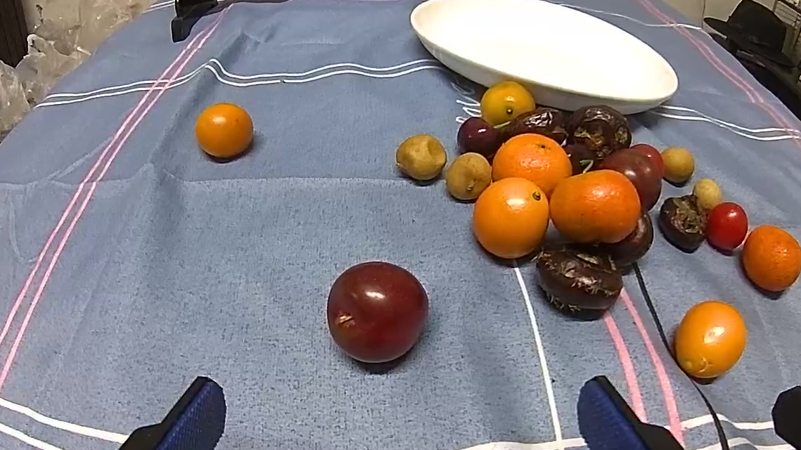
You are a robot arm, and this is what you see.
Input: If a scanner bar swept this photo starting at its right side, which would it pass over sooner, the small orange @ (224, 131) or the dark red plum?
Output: The dark red plum.
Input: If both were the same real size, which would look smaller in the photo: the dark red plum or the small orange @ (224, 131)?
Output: The small orange.
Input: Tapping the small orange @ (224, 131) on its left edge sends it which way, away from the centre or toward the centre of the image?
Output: Toward the centre.
